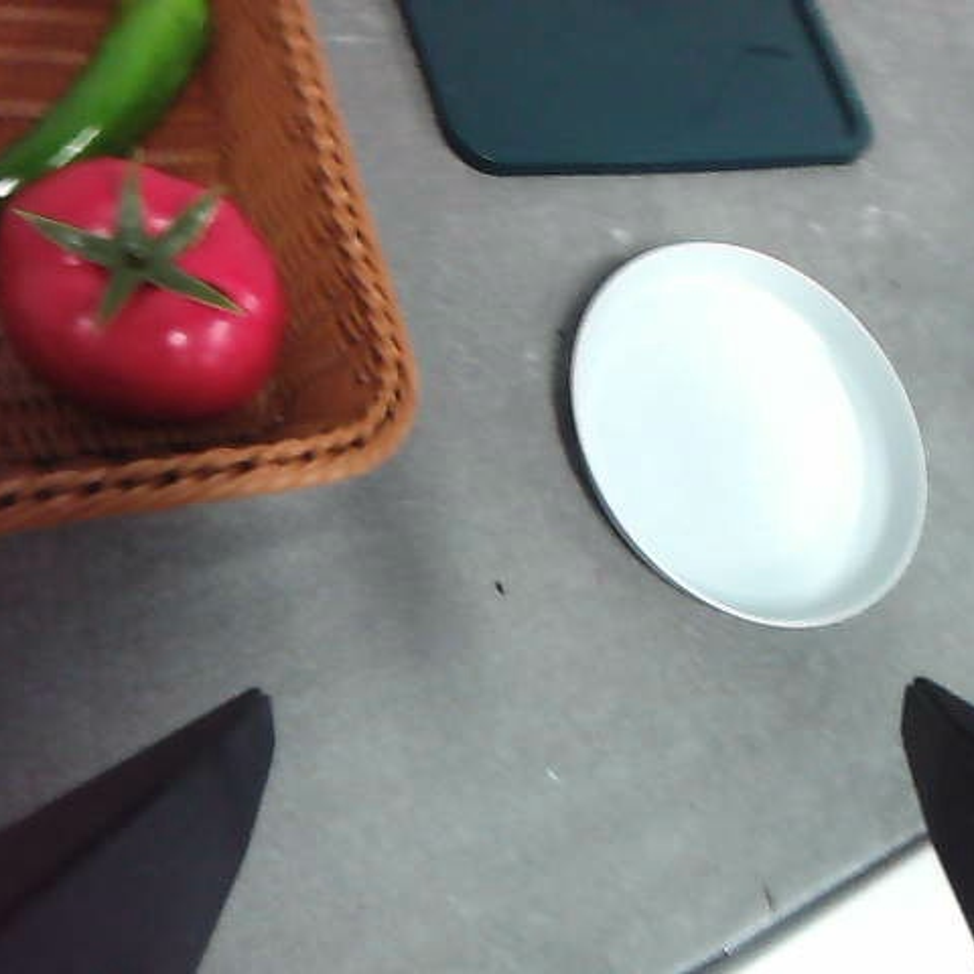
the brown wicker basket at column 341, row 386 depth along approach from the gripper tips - 0.205 m
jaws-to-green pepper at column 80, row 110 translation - left by 0.176 m, up by 0.081 m and forward by 0.237 m
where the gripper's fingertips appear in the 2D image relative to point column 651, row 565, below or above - below
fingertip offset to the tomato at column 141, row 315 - left by 0.130 m, up by 0.025 m and forward by 0.160 m
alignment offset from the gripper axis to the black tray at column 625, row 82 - right by 0.017 m and up by 0.101 m
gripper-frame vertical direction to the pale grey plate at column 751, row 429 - down
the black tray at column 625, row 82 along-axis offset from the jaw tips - 0.420 m
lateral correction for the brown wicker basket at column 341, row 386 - left
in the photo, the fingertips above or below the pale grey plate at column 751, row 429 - below
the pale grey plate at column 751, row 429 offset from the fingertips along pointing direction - 0.316 m
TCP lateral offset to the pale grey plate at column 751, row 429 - right by 0.075 m
